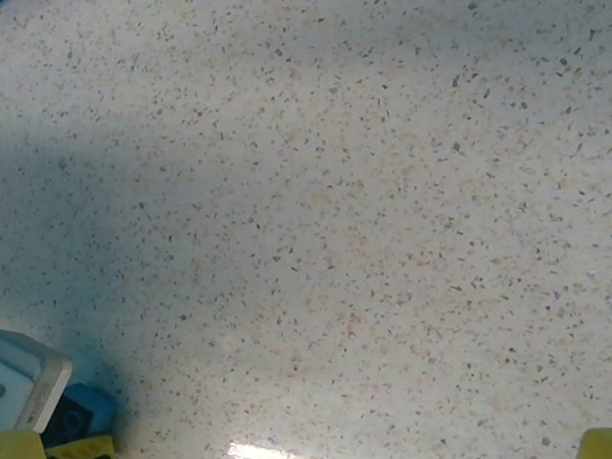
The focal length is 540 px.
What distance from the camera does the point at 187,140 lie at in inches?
12.61

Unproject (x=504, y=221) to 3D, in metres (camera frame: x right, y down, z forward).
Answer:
(0.094, -0.003, 0.253)

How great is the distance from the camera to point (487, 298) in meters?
0.254

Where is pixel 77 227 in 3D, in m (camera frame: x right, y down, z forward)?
(-0.151, -0.001, 0.351)

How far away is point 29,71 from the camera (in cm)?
37.2

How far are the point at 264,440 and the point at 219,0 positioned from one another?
0.254m

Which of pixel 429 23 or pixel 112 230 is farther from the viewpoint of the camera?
pixel 112 230

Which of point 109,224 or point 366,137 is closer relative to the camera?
point 366,137

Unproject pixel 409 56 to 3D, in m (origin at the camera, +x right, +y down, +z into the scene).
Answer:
(0.052, -0.086, 0.273)

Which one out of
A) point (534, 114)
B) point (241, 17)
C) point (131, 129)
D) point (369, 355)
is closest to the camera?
point (534, 114)

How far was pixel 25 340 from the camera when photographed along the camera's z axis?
0.818ft

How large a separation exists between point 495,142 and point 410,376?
0.397 feet

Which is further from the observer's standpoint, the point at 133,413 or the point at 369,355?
the point at 133,413

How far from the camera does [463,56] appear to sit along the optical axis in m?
0.263

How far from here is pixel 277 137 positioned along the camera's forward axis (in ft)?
0.979

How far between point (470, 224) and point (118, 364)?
9.07 inches

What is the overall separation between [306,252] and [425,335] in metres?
0.076

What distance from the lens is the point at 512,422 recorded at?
247 mm

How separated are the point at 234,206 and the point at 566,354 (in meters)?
0.186

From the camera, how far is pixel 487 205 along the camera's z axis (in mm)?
256

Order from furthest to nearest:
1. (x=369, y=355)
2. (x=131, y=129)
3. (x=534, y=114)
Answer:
(x=131, y=129) > (x=369, y=355) > (x=534, y=114)

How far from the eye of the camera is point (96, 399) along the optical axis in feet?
1.060

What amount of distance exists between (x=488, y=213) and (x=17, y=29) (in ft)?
1.118
